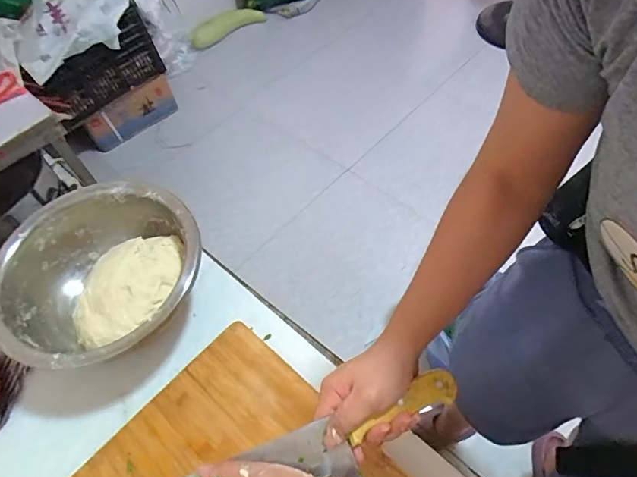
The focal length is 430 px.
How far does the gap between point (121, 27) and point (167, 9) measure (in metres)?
0.352

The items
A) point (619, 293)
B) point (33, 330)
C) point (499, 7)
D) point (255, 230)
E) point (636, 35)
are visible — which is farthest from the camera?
point (499, 7)

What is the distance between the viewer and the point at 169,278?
23.83 inches

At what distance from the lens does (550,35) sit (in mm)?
277

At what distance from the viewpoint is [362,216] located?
5.237 ft

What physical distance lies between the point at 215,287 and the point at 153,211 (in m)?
0.152

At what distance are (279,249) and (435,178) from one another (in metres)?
0.684

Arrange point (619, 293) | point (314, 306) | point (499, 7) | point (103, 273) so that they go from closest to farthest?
point (619, 293), point (103, 273), point (314, 306), point (499, 7)

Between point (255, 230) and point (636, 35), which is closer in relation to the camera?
point (636, 35)

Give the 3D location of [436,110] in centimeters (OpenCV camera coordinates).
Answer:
(51.9, -56.6, 192.2)

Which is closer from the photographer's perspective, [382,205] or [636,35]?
[636,35]

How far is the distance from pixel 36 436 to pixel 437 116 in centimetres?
179.8

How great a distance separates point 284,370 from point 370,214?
1.094 m

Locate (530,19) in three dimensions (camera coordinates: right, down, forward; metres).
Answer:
(0.140, -0.145, 0.289)

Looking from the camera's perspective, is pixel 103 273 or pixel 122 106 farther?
pixel 122 106

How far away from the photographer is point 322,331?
132.2 centimetres

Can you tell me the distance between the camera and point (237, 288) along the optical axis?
2.164 feet

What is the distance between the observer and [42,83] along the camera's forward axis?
1.617m

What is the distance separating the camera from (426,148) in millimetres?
1818

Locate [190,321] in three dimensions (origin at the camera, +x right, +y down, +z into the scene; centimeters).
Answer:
(-19.2, 12.4, 64.9)

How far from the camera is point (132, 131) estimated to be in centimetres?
200.6

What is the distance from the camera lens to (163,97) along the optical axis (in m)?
2.029

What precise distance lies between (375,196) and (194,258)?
45.71 inches
